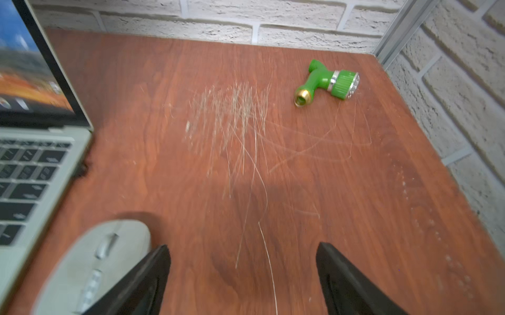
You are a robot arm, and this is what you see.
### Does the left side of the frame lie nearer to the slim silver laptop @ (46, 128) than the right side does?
yes

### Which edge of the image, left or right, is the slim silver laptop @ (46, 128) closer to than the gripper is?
left

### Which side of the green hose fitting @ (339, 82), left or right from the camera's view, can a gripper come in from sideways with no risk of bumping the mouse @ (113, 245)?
right

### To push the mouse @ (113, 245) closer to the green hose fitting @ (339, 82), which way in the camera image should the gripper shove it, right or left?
right

